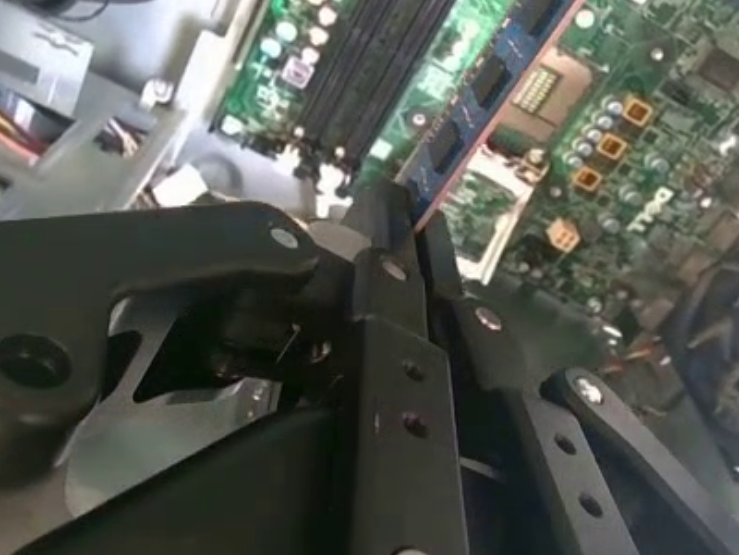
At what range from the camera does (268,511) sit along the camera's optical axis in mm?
72

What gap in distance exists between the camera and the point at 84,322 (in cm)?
7.6

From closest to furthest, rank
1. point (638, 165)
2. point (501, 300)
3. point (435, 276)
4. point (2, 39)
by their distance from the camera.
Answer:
1. point (435, 276)
2. point (2, 39)
3. point (638, 165)
4. point (501, 300)

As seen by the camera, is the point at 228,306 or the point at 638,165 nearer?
the point at 228,306

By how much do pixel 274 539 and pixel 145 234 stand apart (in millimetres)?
43

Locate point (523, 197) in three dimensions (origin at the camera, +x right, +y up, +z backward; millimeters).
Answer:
(71, 37, -336)

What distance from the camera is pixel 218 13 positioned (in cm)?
31.6

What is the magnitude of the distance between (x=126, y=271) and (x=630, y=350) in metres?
0.314

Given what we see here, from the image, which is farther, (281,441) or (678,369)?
(678,369)

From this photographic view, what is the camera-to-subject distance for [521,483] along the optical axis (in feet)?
0.277

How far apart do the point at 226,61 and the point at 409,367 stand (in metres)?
0.263

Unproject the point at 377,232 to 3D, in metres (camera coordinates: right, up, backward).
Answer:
(0.002, 0.009, -0.136)

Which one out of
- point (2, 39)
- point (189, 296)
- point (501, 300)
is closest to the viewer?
point (189, 296)

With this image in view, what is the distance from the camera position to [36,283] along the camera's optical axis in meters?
0.077

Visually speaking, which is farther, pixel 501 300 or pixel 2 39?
pixel 501 300

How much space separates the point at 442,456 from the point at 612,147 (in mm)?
277

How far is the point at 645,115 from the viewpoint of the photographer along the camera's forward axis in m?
0.317

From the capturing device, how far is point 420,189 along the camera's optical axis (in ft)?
0.489

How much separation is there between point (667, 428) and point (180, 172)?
0.797 ft

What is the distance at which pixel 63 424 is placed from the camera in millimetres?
67

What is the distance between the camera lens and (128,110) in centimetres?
31.6

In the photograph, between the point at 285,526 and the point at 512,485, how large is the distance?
0.029 meters

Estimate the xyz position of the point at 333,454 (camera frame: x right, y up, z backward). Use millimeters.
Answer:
(-4, -19, -81)
